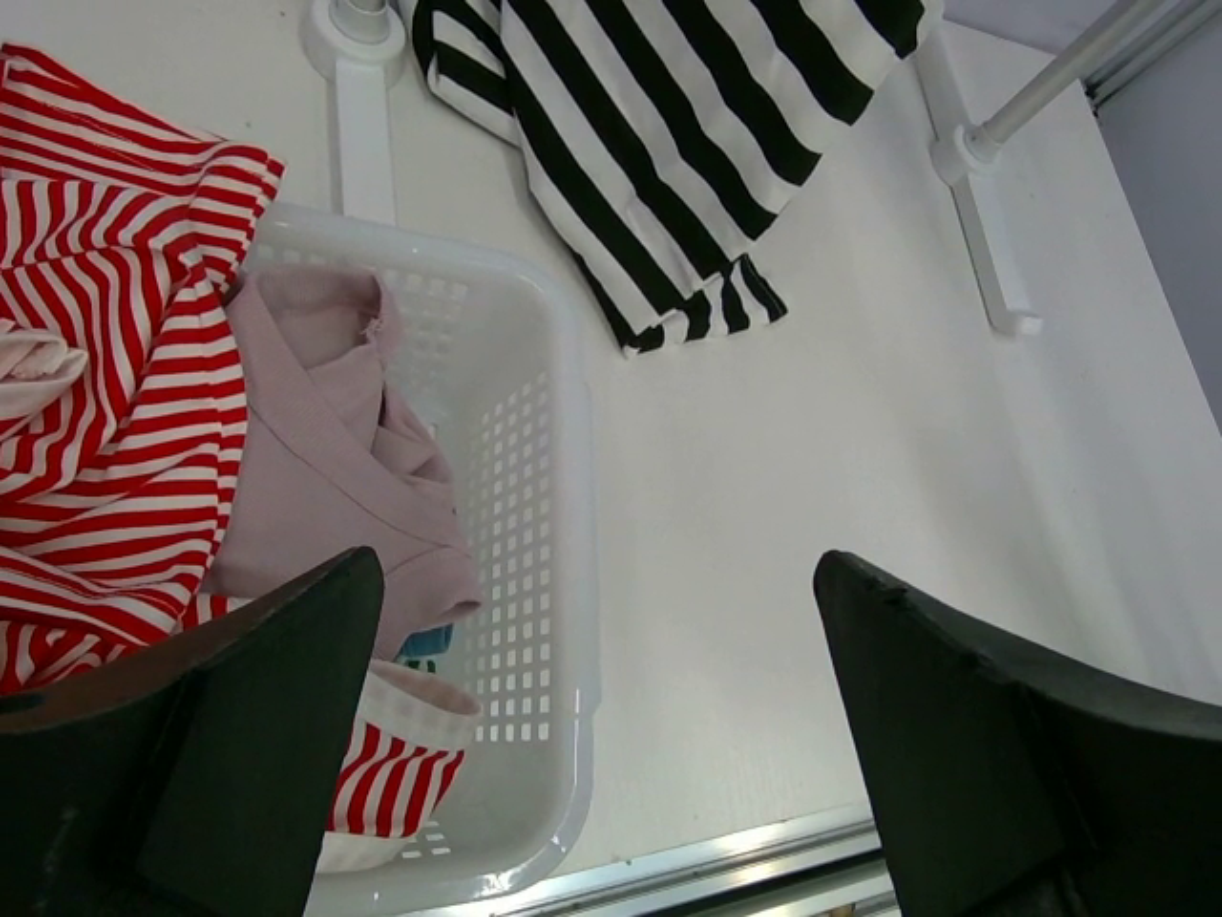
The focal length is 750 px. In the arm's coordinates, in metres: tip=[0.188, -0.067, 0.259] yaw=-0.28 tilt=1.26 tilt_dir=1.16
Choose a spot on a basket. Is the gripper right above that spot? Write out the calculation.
Basket: pixel (485, 371)
Going straight down, the gripper lands at: (423, 668)
Gap right in the picture ≈ 0.012 m
Gap up in the picture ≈ 0.144 m
Picture right, in the arm's axes = (cos(yaw), sin(yaw)) = (cos(-0.28), sin(-0.28)) = (0.961, -0.276)
Picture up, in the arm's axes = (-sin(yaw), cos(yaw)) = (0.276, 0.961)
Move = gap right × picture right + gap up × picture up = 0.012 × (0.961, -0.276) + 0.144 × (0.276, 0.961) = (0.051, 0.135) m
New position = tip + move = (0.188, -0.067) + (0.051, 0.135) = (0.239, 0.068) m
Length of the move = √(0.051² + 0.135²) = 0.144 m
Lined up (within 0.02 m)? 0.144 ≥ 0.02, so no
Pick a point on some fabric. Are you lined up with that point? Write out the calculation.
Fabric: pixel (669, 123)
Going straight down, the gripper lands at: (423, 668)
Gap right in the picture ≈ 0.099 m
Gap up in the picture ≈ 0.307 m
Picture right, in the arm's axes = (cos(yaw), sin(yaw)) = (cos(-0.28), sin(-0.28)) = (0.961, -0.276)
Picture up, in the arm's axes = (-sin(yaw), cos(yaw)) = (0.276, 0.961)
Move = gap right × picture right + gap up × picture up = 0.099 × (0.961, -0.276) + 0.307 × (0.276, 0.961) = (0.180, 0.268) m
New position = tip + move = (0.188, -0.067) + (0.180, 0.268) = (0.368, 0.201) m
Length of the move = √(0.180² + 0.268²) = 0.323 m
Lined up (within 0.02 m)? 0.323 ≥ 0.02, so no
